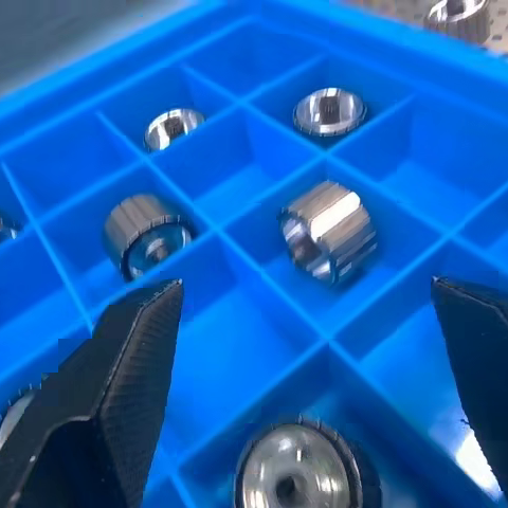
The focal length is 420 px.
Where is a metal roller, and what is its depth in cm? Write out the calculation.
Pixel: (295, 472)
Edge pixels: (240, 463), (365, 463)
Apparent size = 365 - 240 = 125 px
Real size ≈ 3.3 cm
Depth = focal length × real size / apparent size = 420 × 3.3 / 125 = 11.1 cm
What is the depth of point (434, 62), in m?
0.158
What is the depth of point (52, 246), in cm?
16.3
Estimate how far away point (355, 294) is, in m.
0.159
